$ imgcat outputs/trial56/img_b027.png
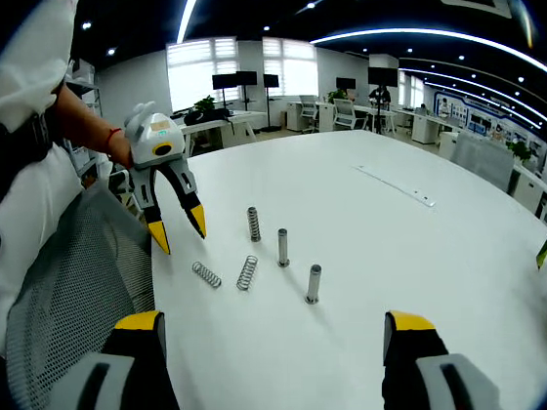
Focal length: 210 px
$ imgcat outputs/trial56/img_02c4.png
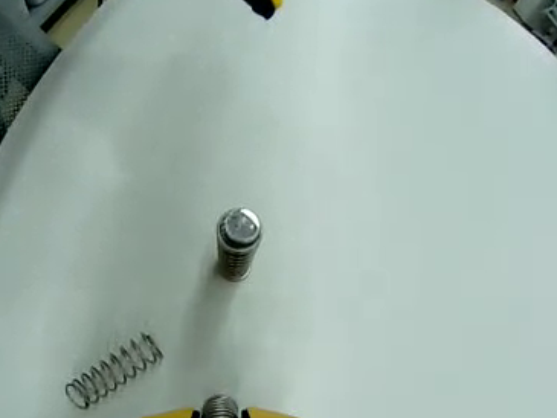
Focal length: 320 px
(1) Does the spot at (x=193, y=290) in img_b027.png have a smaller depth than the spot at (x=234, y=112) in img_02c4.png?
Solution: No.
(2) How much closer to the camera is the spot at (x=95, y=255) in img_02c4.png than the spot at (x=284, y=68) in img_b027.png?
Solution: 167.4 inches.
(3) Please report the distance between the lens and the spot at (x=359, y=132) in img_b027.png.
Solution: 45.2 inches.
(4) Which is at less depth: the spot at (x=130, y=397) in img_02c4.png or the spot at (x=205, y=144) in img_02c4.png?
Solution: The spot at (x=130, y=397) in img_02c4.png.
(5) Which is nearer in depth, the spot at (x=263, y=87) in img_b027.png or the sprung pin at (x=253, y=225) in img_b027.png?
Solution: The sprung pin at (x=253, y=225) in img_b027.png.
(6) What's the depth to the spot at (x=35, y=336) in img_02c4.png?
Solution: 4.9 inches.
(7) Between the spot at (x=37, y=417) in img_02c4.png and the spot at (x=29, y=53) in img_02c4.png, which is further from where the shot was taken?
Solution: The spot at (x=29, y=53) in img_02c4.png.
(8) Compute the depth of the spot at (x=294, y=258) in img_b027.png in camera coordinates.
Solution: 11.7 inches.
